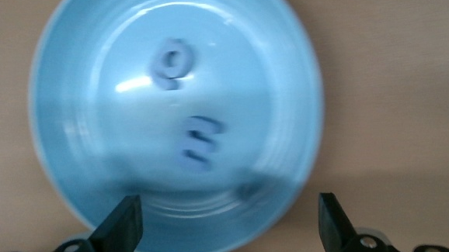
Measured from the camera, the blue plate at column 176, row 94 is 0.205 m away.
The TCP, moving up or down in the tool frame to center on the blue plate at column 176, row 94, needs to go 0.050 m up.
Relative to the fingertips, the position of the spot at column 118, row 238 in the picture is lower.
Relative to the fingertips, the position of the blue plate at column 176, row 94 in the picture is higher.
